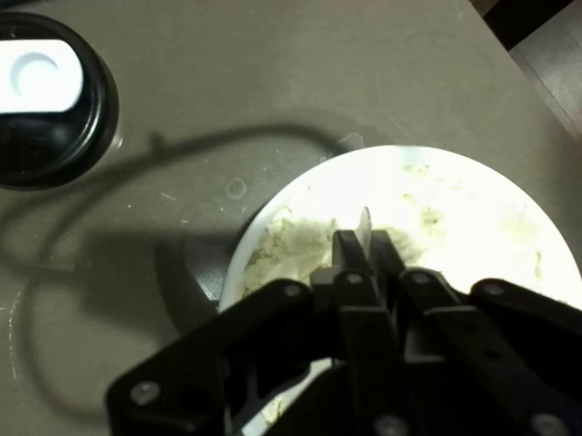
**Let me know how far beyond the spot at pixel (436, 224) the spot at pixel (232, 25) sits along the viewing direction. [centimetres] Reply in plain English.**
The distance from the camera to the spot at pixel (232, 25) minus the distance to the spot at pixel (436, 224) comes out to 6.4 cm.

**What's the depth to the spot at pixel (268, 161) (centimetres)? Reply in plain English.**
The range from the camera to the spot at pixel (268, 161) is 26.3 cm.

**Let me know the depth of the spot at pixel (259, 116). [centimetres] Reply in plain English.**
The spot at pixel (259, 116) is at a depth of 26.4 cm.

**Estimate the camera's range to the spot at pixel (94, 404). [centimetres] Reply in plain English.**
The picture puts the spot at pixel (94, 404) at a depth of 24.8 cm.

